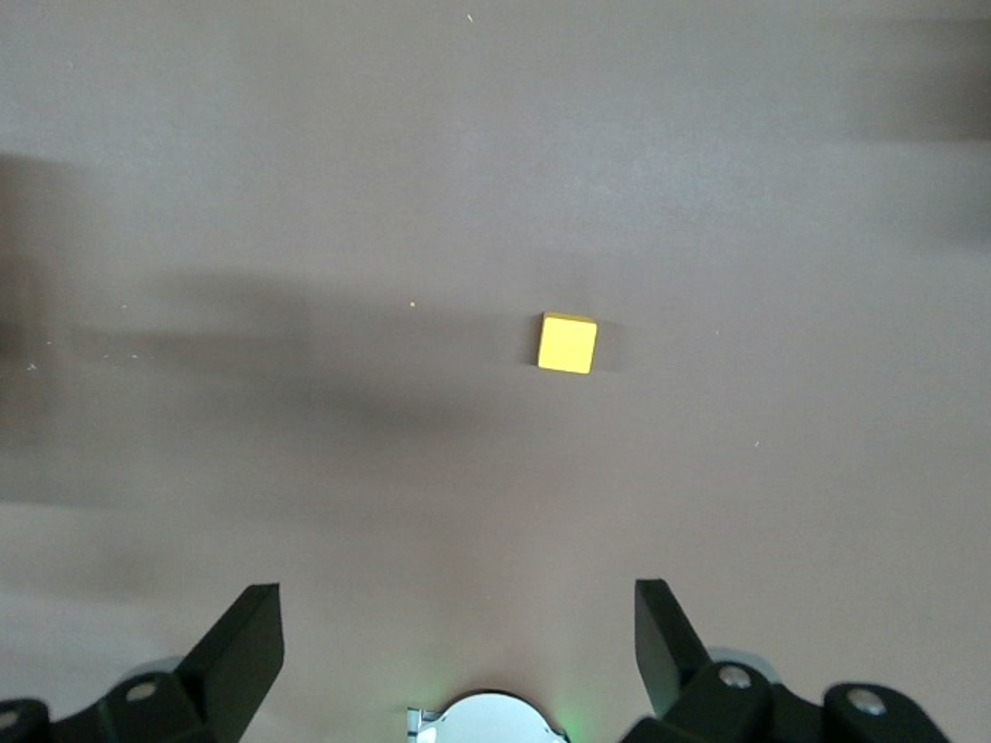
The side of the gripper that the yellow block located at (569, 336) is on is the right.
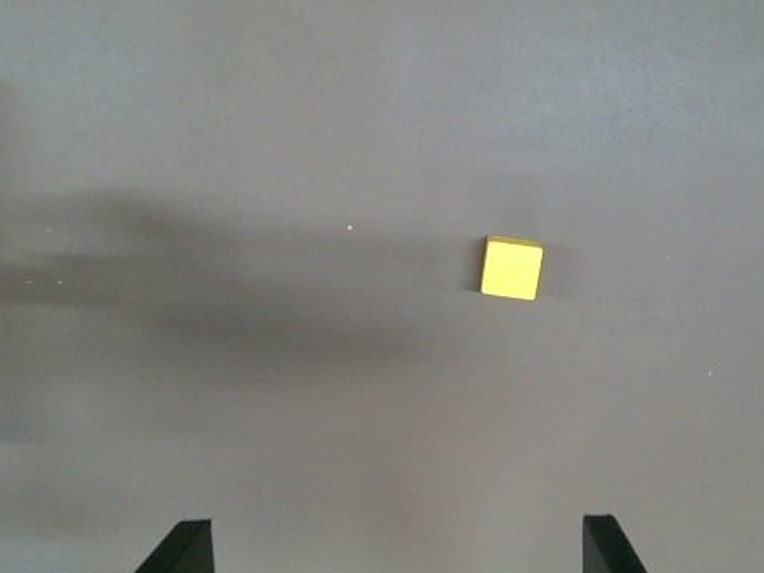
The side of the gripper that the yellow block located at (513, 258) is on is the right.
